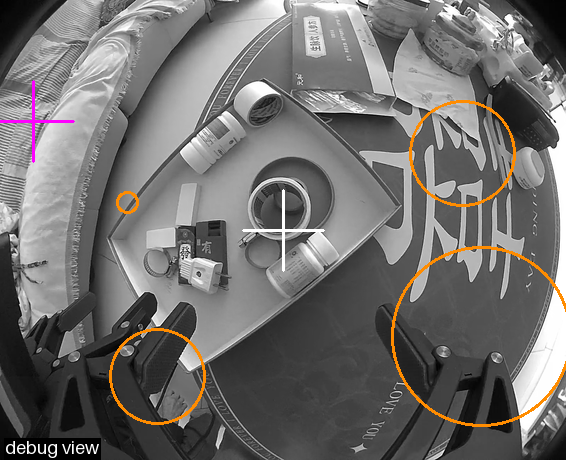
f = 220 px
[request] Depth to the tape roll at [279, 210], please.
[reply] 21.6 centimetres.
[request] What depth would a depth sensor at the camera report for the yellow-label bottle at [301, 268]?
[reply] 18.5 centimetres.
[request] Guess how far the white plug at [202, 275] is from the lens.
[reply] 20.3 centimetres.
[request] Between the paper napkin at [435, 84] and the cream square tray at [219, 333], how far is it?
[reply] 44.9 centimetres.
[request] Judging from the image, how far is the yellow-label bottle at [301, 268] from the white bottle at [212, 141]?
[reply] 15.7 centimetres.
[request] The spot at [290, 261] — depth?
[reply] 18.9 centimetres.
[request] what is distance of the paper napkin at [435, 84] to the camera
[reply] 19.9 centimetres.
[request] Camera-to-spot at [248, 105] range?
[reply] 19.0 centimetres.
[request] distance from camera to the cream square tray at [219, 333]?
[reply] 22.9 centimetres.
